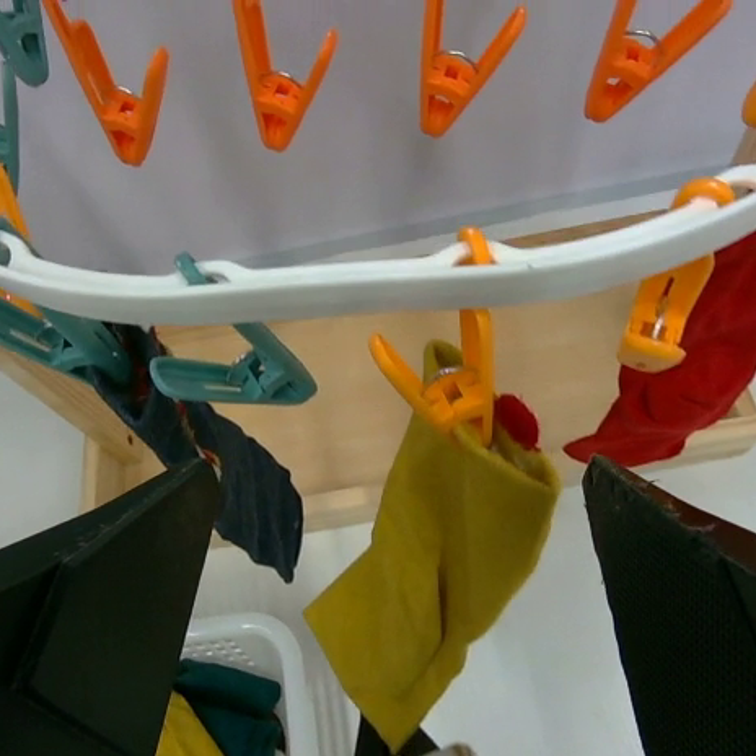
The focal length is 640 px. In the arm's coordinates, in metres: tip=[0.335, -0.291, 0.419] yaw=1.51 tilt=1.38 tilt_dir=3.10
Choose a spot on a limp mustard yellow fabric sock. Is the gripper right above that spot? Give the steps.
Limp mustard yellow fabric sock: at (375, 619)
Going straight down, the gripper lands at: (422, 580)
Gap right in the image ≈ -0.023 m
Gap up in the image ≈ -0.008 m
Image right, in the arm's axes = (cos(yaw), sin(yaw)) = (cos(1.51), sin(1.51)) = (0.061, 0.998)
Image up, in the arm's axes = (-sin(yaw), cos(yaw)) = (-0.998, 0.061)
Move = gap right × image right + gap up × image up = -0.023 × (0.061, 0.998) + (-0.008) × (-0.998, 0.061) = (0.007, -0.023) m
Goal = tip + move = (0.335, -0.291) + (0.007, -0.023) = (0.342, -0.314) m
Length of the move = √(0.007² + (-0.023)²) = 0.024 m
Lined up (within 0.02 m)? 0.024 ≥ 0.02, so no
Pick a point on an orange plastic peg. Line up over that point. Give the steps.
Orange plastic peg: at (126, 114)
Going straight down, the gripper lands at: (422, 580)
Gap right in the image ≈ -0.101 m
Gap up in the image ≈ 0.147 m
Image right, in the arm's axes = (cos(yaw), sin(yaw)) = (cos(1.51), sin(1.51)) = (0.061, 0.998)
Image up, in the arm's axes = (-sin(yaw), cos(yaw)) = (-0.998, 0.061)
Move = gap right × image right + gap up × image up = -0.101 × (0.061, 0.998) + 0.147 × (-0.998, 0.061) = (-0.153, -0.092) m
Goal = tip + move = (0.335, -0.291) + (-0.153, -0.092) = (0.182, -0.383) m
Length of the move = √((-0.153)² + (-0.092)²) = 0.179 m
Lined up before the move (within 0.02 m)? 0.179 ≥ 0.02, so no
